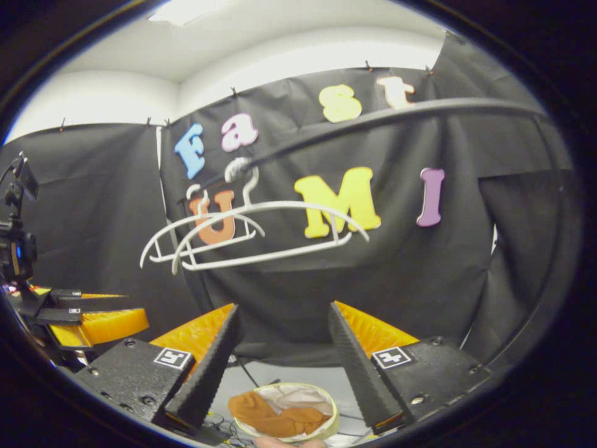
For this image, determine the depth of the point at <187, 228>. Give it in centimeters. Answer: 100.4 cm
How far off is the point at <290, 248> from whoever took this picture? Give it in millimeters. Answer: 932 mm
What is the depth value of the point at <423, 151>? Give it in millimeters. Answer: 739 mm
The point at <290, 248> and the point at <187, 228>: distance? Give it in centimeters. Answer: 59.7 cm
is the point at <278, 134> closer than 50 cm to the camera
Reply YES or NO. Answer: NO
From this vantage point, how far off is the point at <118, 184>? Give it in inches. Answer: 27.7 in
